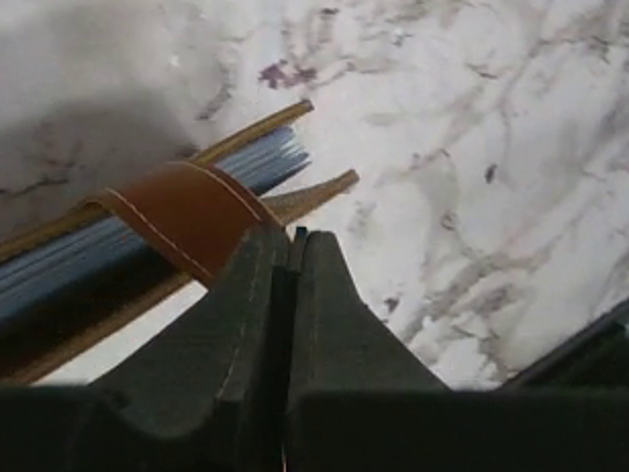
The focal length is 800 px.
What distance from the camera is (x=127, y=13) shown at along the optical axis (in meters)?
0.22

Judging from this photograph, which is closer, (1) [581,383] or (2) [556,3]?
(2) [556,3]

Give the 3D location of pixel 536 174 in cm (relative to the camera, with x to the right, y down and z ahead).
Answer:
(11.4, -3.2, 41.0)

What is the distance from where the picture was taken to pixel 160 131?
0.797 ft

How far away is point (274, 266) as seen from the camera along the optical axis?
121 millimetres

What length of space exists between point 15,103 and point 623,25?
33.3 centimetres

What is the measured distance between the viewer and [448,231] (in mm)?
372

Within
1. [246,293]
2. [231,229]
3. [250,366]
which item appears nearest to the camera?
[250,366]

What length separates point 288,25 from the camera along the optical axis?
0.26m

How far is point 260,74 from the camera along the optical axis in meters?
0.26

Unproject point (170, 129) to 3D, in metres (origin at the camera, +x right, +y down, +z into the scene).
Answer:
(-0.044, -0.033, 0.245)

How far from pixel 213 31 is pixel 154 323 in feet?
0.32

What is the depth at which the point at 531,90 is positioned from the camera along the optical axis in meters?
0.38

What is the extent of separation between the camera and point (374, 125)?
30.9cm

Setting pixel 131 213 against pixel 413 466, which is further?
pixel 131 213

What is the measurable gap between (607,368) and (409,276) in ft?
0.82

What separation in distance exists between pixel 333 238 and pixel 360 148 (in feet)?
0.58

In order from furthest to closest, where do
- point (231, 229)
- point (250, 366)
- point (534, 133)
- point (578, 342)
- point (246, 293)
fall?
point (578, 342)
point (534, 133)
point (231, 229)
point (246, 293)
point (250, 366)

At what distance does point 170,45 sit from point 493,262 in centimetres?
23.3

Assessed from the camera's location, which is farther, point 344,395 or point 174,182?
point 174,182

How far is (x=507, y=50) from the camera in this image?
1.157ft

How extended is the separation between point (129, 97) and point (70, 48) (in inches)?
0.95

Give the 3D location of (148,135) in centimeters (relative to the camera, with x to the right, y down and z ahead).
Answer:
(-5.0, -3.0, 24.0)
